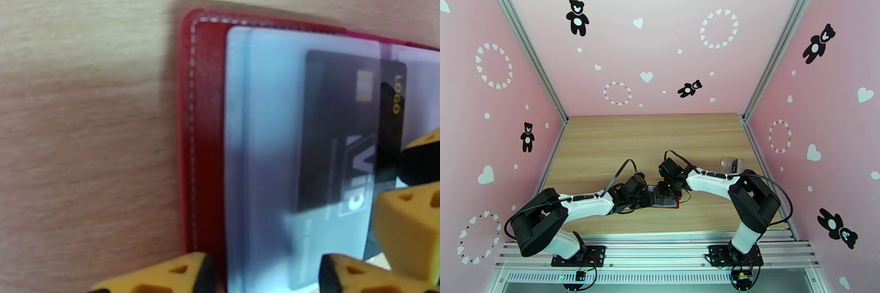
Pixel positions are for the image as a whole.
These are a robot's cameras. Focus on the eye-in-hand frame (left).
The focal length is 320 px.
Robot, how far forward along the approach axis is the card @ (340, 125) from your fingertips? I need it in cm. 3.1
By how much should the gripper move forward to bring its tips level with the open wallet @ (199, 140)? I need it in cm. 1.4
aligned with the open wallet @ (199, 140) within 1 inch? No
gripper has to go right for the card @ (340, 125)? Yes
